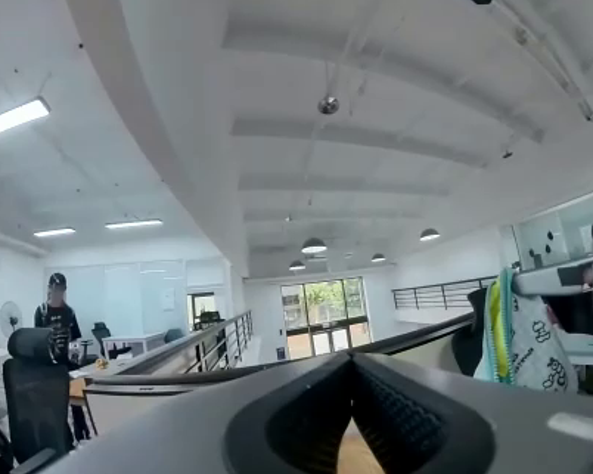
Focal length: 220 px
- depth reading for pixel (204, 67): 5.3 feet
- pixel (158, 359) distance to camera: 4.0 feet
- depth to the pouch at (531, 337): 0.4 feet
